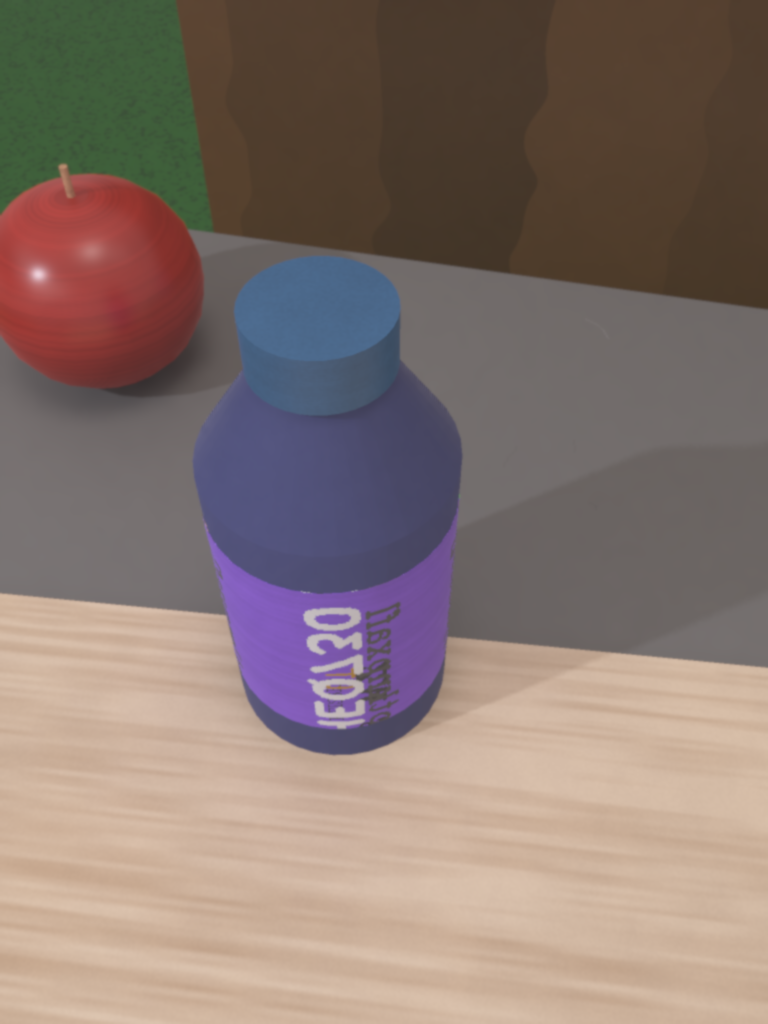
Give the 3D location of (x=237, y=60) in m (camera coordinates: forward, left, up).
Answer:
(0.568, 0.087, 0.267)

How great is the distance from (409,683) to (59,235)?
17.6 centimetres

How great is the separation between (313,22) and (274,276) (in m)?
0.43

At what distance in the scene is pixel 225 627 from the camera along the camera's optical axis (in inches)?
10.86

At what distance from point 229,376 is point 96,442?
53 millimetres

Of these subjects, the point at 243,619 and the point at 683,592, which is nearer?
the point at 243,619

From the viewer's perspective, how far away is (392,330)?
17.0 centimetres

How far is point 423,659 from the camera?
0.23 meters

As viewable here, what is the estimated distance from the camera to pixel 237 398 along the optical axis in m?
0.19

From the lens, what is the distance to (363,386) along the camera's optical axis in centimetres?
17.2

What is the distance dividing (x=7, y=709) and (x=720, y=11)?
18.50 inches

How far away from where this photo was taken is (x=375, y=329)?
0.17m

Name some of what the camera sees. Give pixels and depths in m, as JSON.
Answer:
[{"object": "bottle", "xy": [331, 509], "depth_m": 0.182}]

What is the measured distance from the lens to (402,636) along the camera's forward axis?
21.5cm

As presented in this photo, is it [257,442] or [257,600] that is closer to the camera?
[257,442]

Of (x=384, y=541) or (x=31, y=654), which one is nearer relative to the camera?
(x=384, y=541)

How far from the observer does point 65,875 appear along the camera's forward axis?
23.1 centimetres

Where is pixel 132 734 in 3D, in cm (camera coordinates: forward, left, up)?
(25.5, 6.7, -5.9)
